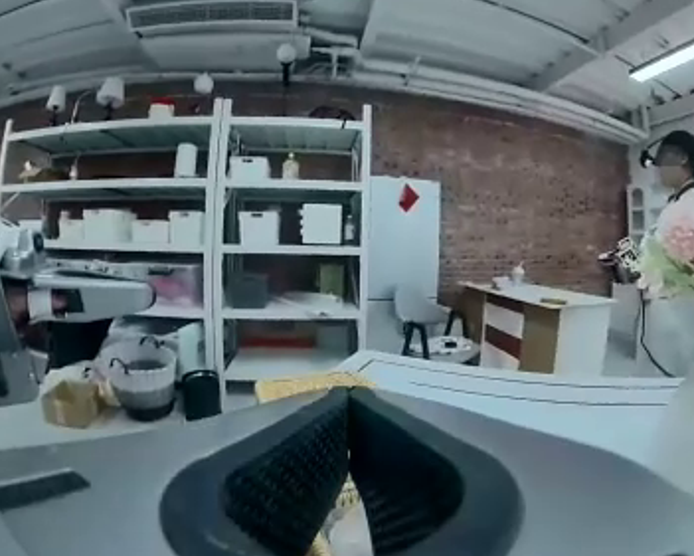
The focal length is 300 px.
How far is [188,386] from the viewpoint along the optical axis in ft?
5.385

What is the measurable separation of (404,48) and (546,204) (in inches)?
88.77

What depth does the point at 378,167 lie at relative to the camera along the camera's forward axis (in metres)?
2.584

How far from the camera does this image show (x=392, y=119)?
8.354 ft

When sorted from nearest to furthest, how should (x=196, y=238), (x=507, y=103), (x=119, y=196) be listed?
1. (x=196, y=238)
2. (x=119, y=196)
3. (x=507, y=103)

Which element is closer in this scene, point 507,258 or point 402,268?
point 402,268

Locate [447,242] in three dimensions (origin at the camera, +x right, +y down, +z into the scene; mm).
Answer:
(968, -330, 2754)

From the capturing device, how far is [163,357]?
5.376 ft

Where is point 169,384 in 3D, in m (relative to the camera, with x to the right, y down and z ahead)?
(-1.019, 0.635, 1.555)

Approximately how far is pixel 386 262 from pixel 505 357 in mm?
1175

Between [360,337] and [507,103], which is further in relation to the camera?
[507,103]

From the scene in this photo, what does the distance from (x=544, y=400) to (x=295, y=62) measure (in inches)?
112.90

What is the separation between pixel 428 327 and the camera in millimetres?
2091

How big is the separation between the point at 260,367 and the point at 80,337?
2.034 meters

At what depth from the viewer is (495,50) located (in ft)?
7.113

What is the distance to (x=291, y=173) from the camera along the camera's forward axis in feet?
6.305

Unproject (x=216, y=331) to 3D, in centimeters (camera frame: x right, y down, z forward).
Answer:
(-85.9, 36.4, 188.8)

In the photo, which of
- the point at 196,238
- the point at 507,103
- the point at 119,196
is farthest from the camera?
the point at 507,103

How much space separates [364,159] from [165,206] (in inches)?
69.08

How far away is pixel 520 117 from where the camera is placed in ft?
8.955

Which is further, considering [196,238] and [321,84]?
[321,84]

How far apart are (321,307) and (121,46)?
3070 millimetres

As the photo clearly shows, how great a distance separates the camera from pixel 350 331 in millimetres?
2512
